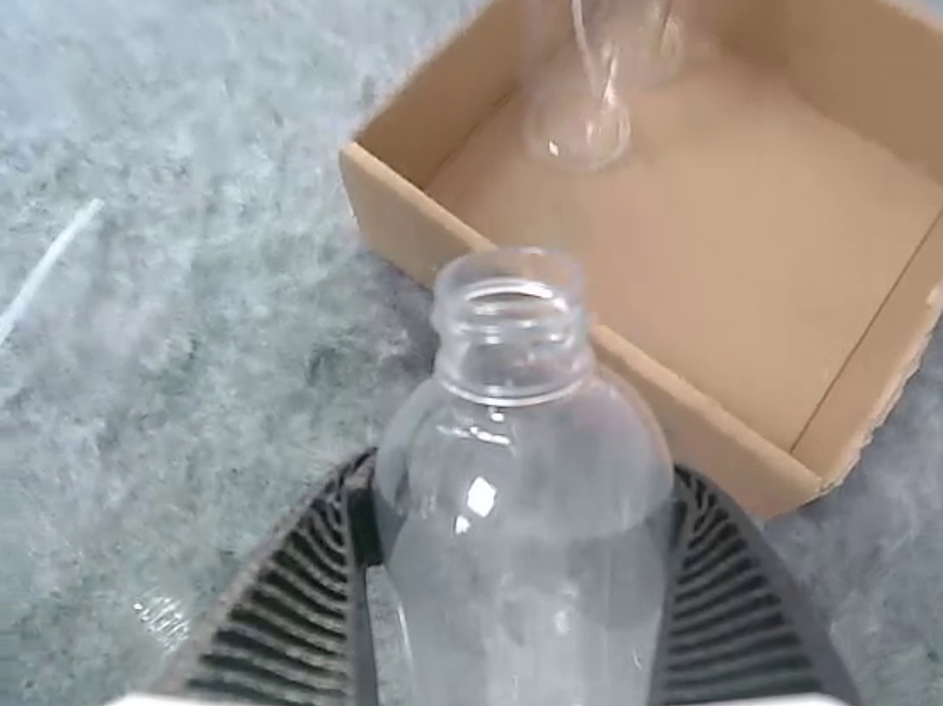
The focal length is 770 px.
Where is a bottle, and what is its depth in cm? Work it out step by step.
Pixel: (523, 472)
Endpoints: (377, 504), (671, 504)
Size in the image = 671 - 377 = 294 px
Physical size: about 4.5 cm
Distance from the camera = focal length * physical size / size in the image = 770 * 4.5 / 294 = 11.8 cm
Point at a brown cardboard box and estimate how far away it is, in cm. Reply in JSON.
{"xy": [807, 189], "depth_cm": 28.6}
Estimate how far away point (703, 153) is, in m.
0.288
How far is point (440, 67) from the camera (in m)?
0.233
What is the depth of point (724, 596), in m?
0.099
